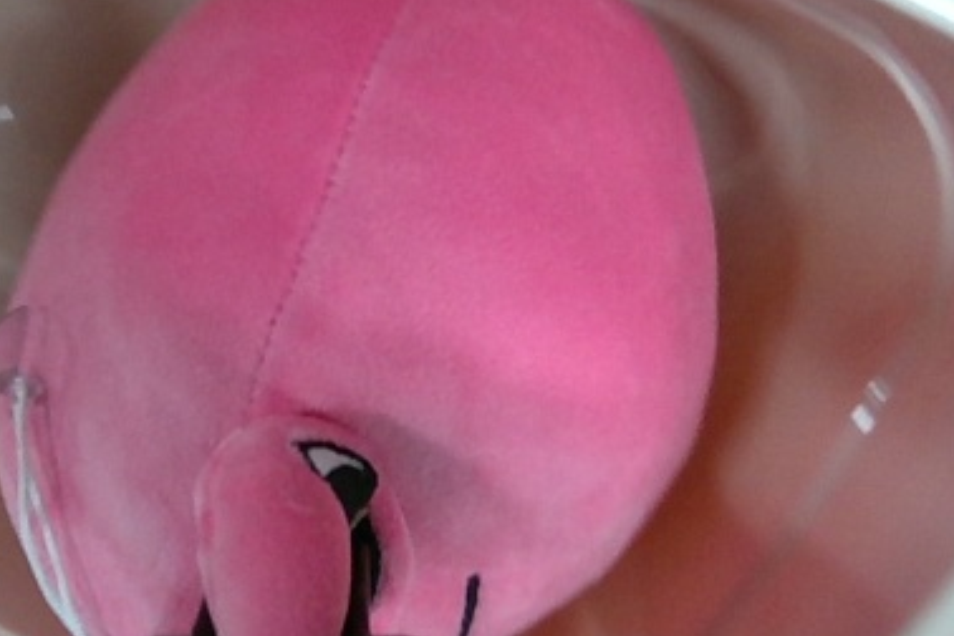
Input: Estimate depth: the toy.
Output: 0.163 m
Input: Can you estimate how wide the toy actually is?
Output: 0.154 m
